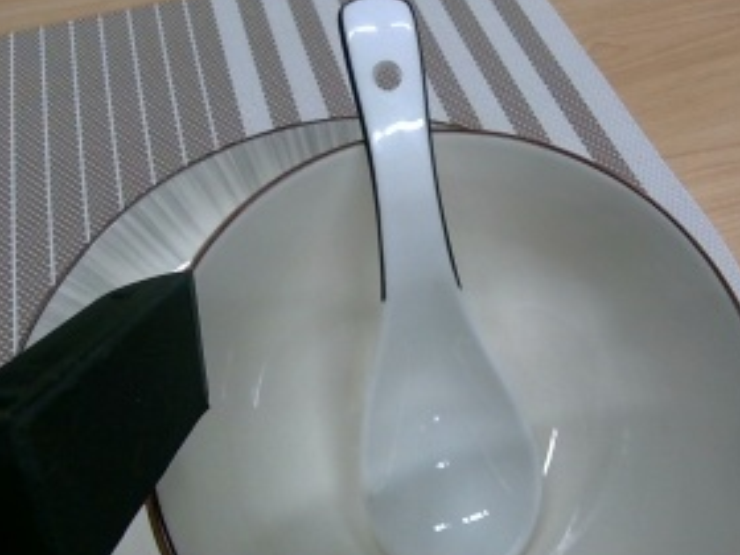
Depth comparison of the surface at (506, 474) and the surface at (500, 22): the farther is the surface at (500, 22).
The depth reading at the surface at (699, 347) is 11.1 centimeters.
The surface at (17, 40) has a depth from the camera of 27.3 centimeters.
